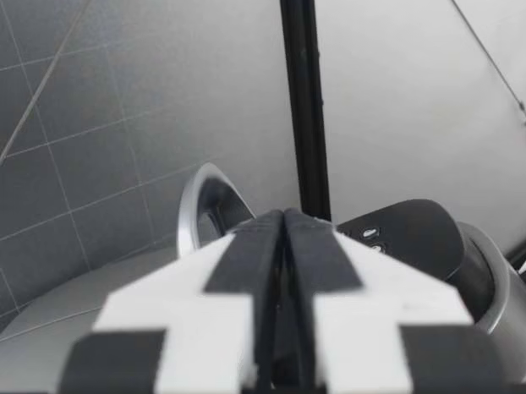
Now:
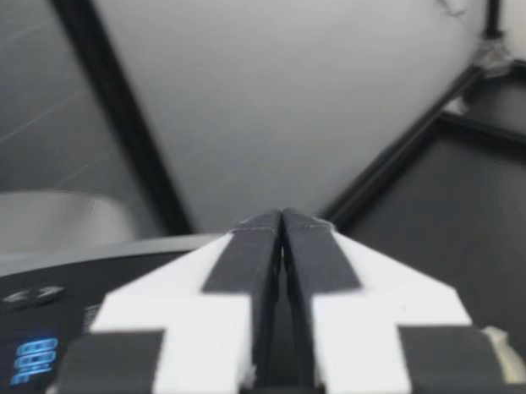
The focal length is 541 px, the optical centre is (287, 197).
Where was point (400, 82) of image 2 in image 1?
[502, 214]
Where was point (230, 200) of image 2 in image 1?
hidden
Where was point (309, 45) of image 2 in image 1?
[440, 172]
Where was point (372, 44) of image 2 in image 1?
[485, 179]
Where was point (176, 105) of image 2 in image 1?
[345, 201]
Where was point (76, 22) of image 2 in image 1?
[302, 131]
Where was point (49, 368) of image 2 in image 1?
hidden
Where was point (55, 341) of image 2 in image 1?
hidden
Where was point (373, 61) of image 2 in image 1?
[484, 193]
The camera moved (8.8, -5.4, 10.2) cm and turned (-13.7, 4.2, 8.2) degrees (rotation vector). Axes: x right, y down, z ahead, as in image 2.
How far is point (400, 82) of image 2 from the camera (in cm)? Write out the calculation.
In image 1: (502, 214)
Lens distortion: small
With the camera's turn undone = (502, 214) rotated by (13.7, -4.2, -8.2) degrees = (453, 56)
Disparity in x = 453 - 400 = 53 px
Pixels from centre = 453 - 287 = 166 px
Depth = (focal length · move right - pixels from centre · move ahead) / disparity = (541 · 8.8 - 166 · 10.2) / 53 = (4760.8 - 1693.2) / 53 = 3067.6 / 53 = 57.9 cm
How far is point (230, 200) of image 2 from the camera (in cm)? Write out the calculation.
In image 1: hidden, so can't triangulate
Estimated depth ≈ 47.6 cm
